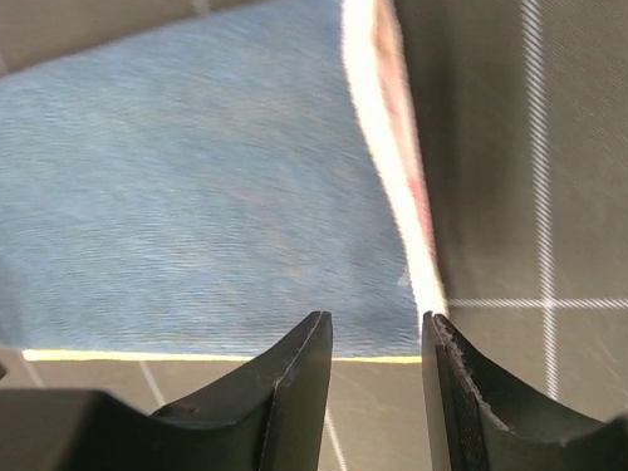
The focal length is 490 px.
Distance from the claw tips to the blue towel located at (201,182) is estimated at 84 mm.
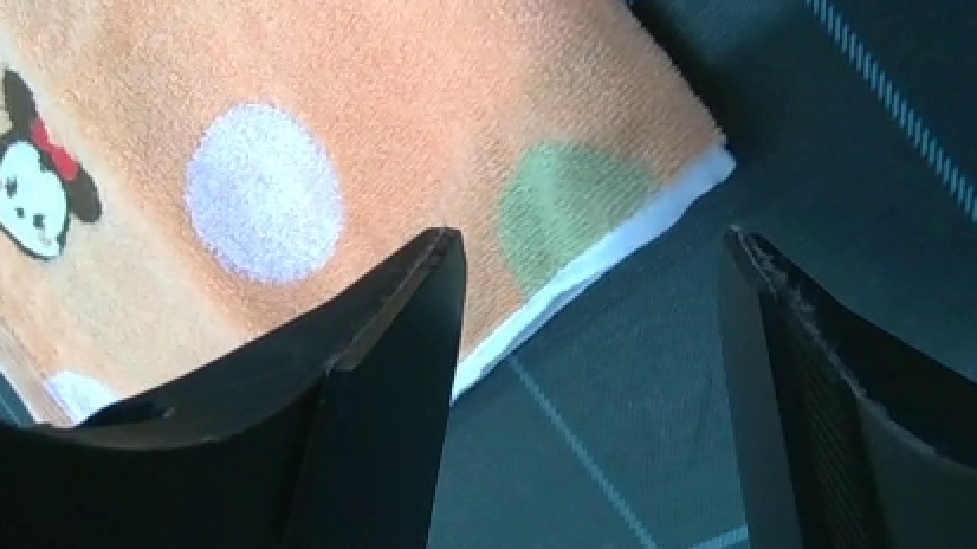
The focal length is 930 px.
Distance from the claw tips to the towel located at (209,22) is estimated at 121 mm.
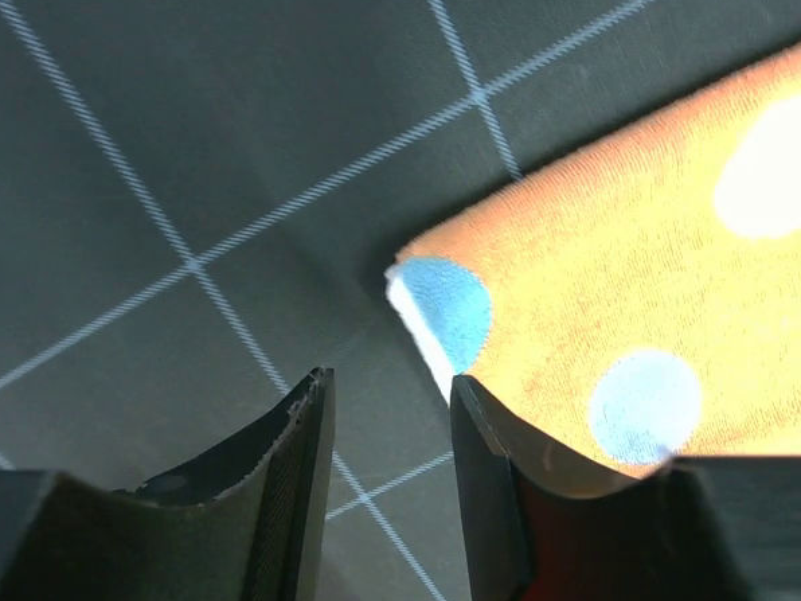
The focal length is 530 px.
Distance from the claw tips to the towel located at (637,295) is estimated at 90 mm.
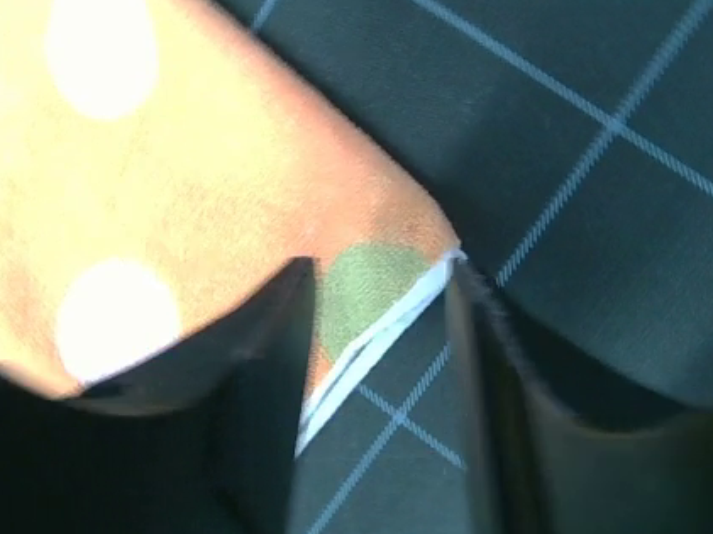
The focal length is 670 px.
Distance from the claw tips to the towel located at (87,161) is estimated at 121 mm.
